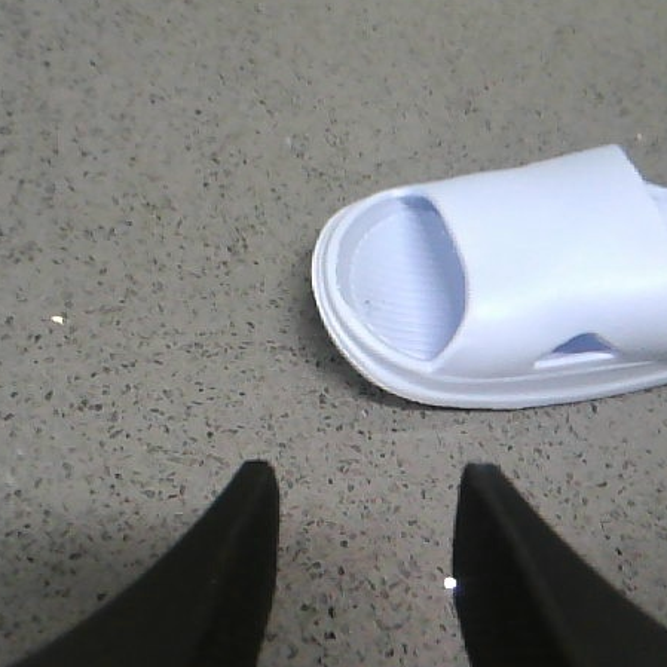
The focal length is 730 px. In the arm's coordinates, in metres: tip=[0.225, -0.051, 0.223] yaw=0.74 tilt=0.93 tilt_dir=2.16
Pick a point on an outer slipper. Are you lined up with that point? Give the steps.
Outer slipper: pixel (562, 280)
Spot straight below the gripper: (278, 629)
Gap right in the picture ≈ 0.082 m
Gap up in the picture ≈ 0.106 m
Picture right, in the arm's axes = (cos(yaw), sin(yaw)) = (cos(0.74), sin(0.74)) = (0.738, 0.674)
Picture up, in the arm's axes = (-sin(yaw), cos(yaw)) = (-0.674, 0.738)
Move = gap right · picture right + gap up · picture up = 0.082 · (0.738, 0.674) + 0.106 · (-0.674, 0.738) = (-0.011, 0.133) m
Goal = tip + move = (0.225, -0.051) + (-0.011, 0.133) = (0.214, 0.082) m
Distance to move = √((-0.011)² + 0.133²) = 0.133 m
Lined up (within 0.02 m)? 0.133 ≥ 0.02, so no
